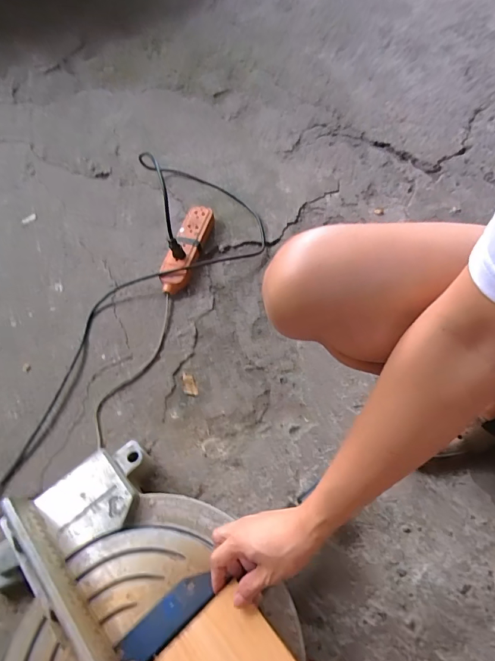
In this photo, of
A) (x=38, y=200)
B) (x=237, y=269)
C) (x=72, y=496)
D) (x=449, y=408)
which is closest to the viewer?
(x=449, y=408)

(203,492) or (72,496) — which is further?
(203,492)

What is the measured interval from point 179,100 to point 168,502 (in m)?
1.02

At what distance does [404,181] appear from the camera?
0.90m

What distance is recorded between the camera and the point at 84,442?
642 mm

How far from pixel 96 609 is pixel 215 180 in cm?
81.0

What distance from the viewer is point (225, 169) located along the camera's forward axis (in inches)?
36.43

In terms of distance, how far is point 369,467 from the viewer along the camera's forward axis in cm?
35.6

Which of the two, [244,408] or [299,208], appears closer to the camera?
[244,408]

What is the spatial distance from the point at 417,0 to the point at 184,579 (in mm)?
1777

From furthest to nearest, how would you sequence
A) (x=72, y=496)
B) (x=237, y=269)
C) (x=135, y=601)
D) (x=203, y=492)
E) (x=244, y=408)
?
(x=237, y=269) > (x=244, y=408) > (x=203, y=492) > (x=72, y=496) > (x=135, y=601)

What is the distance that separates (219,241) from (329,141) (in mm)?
413

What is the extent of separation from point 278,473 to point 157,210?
23.16 inches

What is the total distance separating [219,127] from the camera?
39.98 inches

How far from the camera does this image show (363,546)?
556mm

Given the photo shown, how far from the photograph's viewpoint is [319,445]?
62.5cm

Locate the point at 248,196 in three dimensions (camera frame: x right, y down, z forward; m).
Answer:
(0.003, -0.300, 0.885)

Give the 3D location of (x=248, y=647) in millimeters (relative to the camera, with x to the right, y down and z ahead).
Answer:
(2, 338, 423)

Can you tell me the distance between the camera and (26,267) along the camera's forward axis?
0.81 meters

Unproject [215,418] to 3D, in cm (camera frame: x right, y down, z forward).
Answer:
(-5.3, 14.6, 65.6)

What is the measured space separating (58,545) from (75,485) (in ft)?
0.23

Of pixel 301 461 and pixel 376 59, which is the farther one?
pixel 376 59

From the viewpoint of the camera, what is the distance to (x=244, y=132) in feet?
3.28
